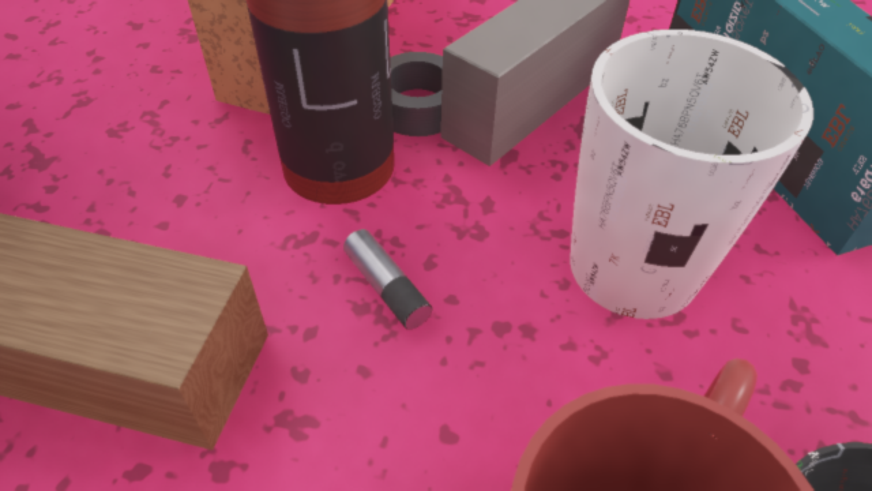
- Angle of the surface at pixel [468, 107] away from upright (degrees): 0
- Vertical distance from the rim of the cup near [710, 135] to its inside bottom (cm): 9.1
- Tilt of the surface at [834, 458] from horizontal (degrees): 76
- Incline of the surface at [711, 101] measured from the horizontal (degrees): 86
